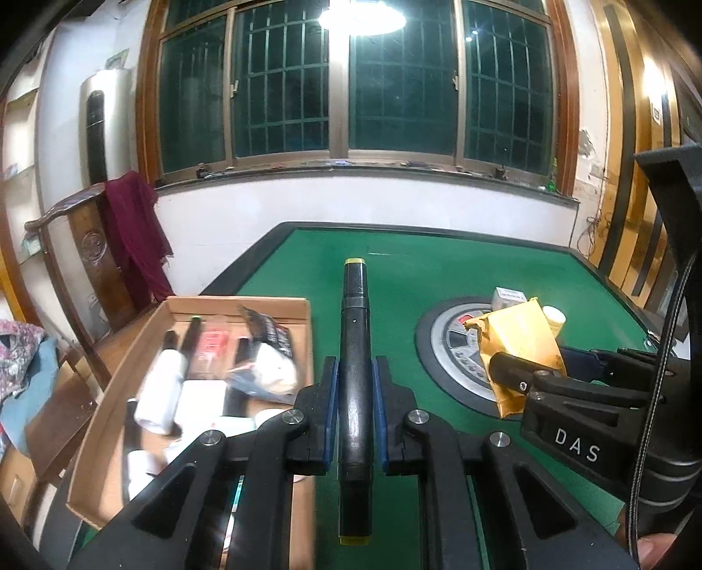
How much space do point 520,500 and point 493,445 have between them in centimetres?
2.1

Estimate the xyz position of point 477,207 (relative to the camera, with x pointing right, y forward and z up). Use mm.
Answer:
(607, 1154, 436)

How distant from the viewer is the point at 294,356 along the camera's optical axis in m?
0.241

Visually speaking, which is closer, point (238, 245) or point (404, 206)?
point (404, 206)

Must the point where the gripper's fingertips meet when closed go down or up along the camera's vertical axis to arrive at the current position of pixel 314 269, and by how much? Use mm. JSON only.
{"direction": "up", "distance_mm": 82}

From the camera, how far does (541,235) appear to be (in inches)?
45.80

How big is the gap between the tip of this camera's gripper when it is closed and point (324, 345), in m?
0.168

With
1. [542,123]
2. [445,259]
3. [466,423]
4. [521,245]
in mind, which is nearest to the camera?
[466,423]

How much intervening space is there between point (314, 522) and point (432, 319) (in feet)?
0.878

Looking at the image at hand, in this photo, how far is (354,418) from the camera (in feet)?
0.306

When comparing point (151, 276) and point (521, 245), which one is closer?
point (521, 245)

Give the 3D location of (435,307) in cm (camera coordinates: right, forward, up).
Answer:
(11.3, 35.7, -1.3)

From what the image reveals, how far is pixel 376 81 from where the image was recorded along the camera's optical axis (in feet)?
3.275

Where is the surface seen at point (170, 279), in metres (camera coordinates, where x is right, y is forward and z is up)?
(-1.207, 1.511, 0.123)

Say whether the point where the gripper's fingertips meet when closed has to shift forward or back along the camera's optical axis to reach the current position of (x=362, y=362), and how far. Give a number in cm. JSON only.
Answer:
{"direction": "back", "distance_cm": 2.0}

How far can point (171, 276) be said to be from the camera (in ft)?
4.915

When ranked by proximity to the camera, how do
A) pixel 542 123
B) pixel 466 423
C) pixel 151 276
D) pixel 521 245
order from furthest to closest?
pixel 542 123, pixel 151 276, pixel 521 245, pixel 466 423

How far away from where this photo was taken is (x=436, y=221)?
1.218 metres

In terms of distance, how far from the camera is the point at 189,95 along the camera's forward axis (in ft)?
3.407

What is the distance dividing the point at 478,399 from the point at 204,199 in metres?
1.504

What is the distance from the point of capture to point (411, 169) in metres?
1.102

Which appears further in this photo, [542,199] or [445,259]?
[542,199]

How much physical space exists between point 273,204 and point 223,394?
121.3 centimetres

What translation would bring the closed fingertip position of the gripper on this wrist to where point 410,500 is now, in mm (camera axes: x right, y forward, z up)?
(42, 19, -110)

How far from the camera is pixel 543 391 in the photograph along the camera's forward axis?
8.4 cm

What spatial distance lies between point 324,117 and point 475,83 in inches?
32.14

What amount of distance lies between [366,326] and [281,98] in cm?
151.2
